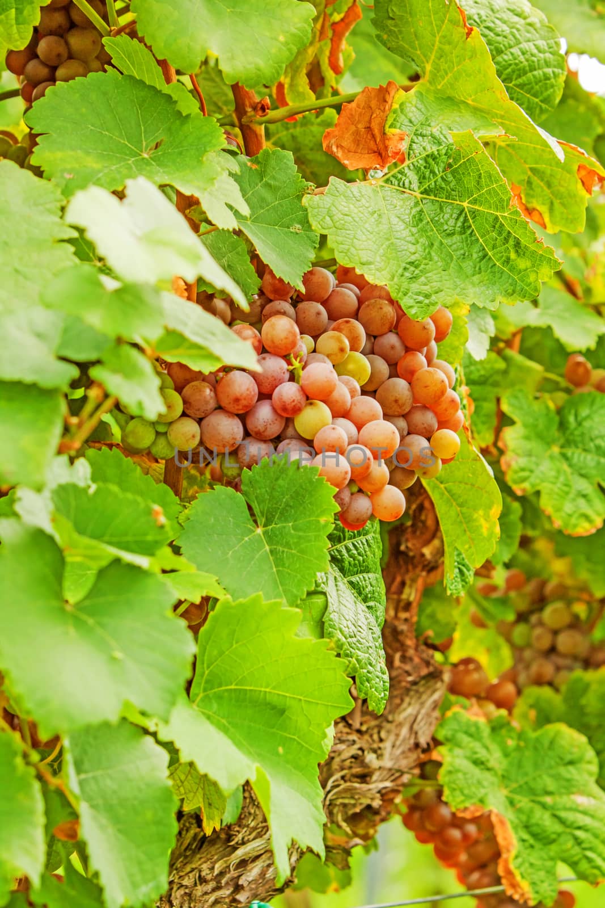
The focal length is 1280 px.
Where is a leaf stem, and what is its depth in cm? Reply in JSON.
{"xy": [302, 108], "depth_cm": 56.8}
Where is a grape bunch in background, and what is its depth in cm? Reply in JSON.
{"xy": [321, 391], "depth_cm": 50.3}
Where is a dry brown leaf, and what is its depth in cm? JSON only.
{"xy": [366, 131], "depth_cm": 56.0}
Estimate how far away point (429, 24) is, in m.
0.557
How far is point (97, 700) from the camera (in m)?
0.382
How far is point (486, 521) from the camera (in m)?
0.602
